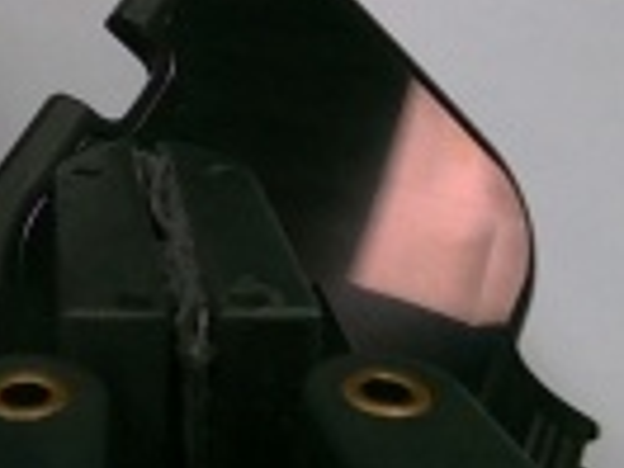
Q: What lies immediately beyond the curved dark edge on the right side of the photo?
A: A plain grey surface.
Q: Which is nearest the camera out of the point at 380,158 and the surface at 550,191? Format: JSON
A: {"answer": "point at 380,158"}
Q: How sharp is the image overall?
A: Blurry and low in resolution.
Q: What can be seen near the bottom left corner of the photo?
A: It is a brass-coloured ring around a dark hole, set in a dark part.
